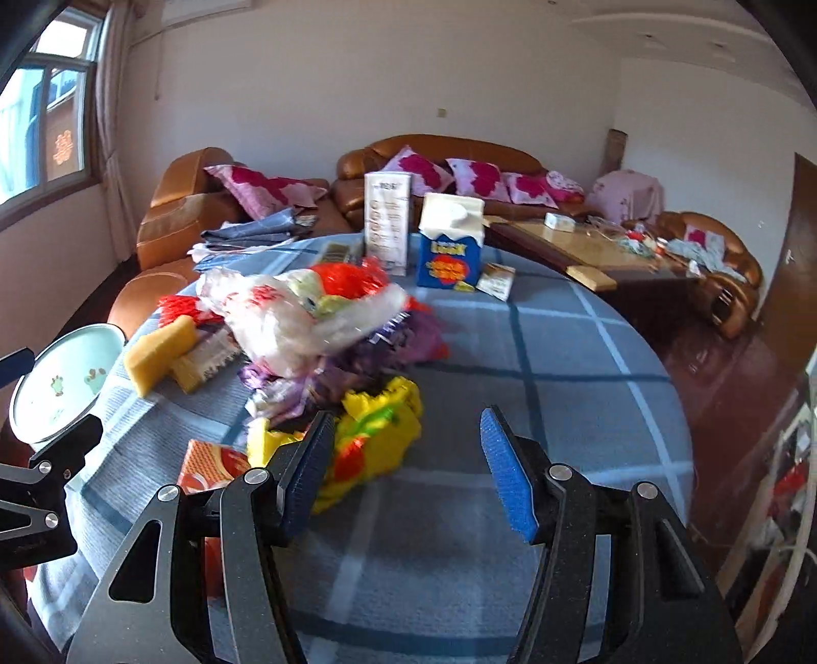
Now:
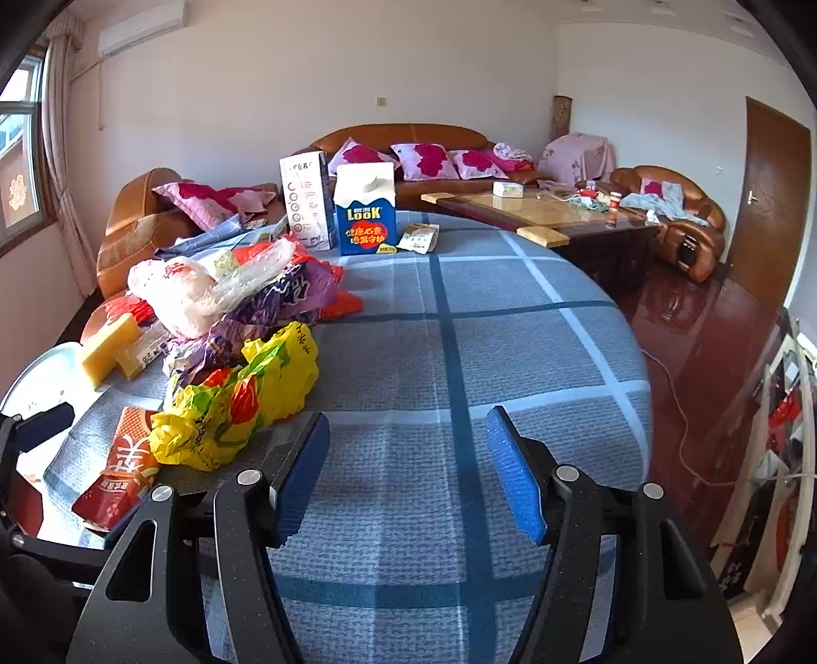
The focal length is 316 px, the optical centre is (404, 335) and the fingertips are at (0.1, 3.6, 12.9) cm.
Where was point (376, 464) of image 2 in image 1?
[472, 528]
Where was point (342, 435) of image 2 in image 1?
[436, 495]
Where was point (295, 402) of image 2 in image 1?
[395, 460]
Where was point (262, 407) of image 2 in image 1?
[366, 466]
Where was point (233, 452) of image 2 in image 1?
[325, 506]
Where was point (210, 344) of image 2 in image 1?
[309, 390]
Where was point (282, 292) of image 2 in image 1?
[387, 341]
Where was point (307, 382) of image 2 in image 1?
[409, 442]
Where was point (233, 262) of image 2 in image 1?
[317, 285]
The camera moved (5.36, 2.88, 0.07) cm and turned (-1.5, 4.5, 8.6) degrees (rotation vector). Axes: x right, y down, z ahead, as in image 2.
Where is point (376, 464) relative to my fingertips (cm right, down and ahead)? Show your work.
Same point in image 1: (472, 528)
Lens distortion: too large to triangulate
Depth by eye ≈ 14.6 cm
Right of the camera ≈ -1.4 cm
Down from the camera ≈ 6.4 cm
From the fingertips = (right, down, depth) − fingertips = (-1.4, 6.4, 14.6) − (0.1, 3.6, 12.9) = (-1.5, 2.8, 1.7) cm
Would closing now pinch that exact spot? no
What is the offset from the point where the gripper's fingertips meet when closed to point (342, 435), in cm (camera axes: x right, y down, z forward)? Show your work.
Same point in image 1: (436, 495)
Lens distortion: too large to triangulate
Depth by eye ≈ 16.3 cm
Right of the camera ≈ -3.4 cm
Down from the camera ≈ 5.5 cm
From the fingertips = (right, down, depth) − fingertips = (-3.4, 5.5, 16.3) − (0.1, 3.6, 12.9) = (-3.5, 1.9, 3.4) cm
Would closing now pinch that exact spot? no
